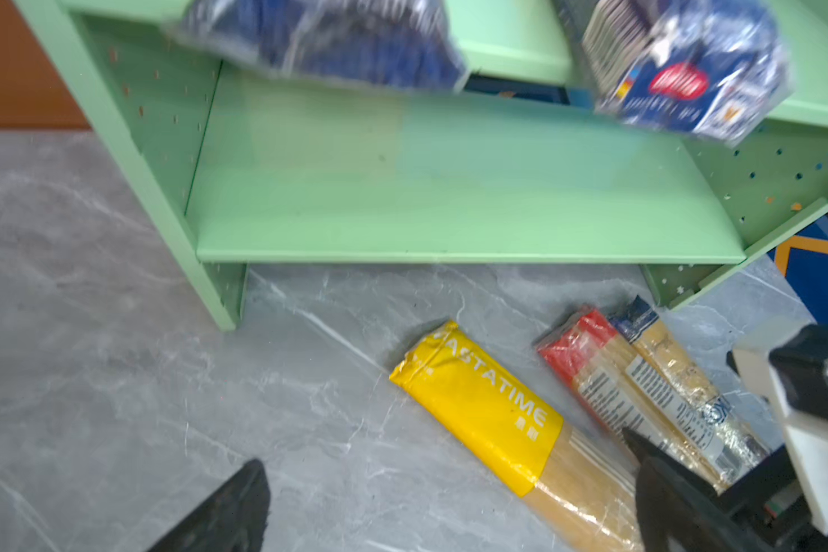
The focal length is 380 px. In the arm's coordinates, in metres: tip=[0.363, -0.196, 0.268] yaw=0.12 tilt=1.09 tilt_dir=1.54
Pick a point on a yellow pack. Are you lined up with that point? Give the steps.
Yellow pack: pixel (450, 376)
Going straight down, the gripper lands at: (364, 526)
Offset right in the picture ≈ 0.061 m
Offset up in the picture ≈ 0.105 m
Picture right, in the arm's axes = (cos(yaw), sin(yaw)) = (cos(0.12), sin(0.12)) = (0.993, 0.120)
Picture up, in the arm's axes = (-sin(yaw), cos(yaw)) = (-0.120, 0.993)
Move = offset right × picture right + offset up × picture up = 0.061 × (0.993, 0.120) + 0.105 × (-0.120, 0.993) = (0.048, 0.112) m
New position = tip + move = (0.363, -0.196) + (0.048, 0.112) = (0.411, -0.084) m
Length of the move = √(0.048² + 0.112²) = 0.122 m
Lined up (within 0.02 m)? 0.122 ≥ 0.02, so no
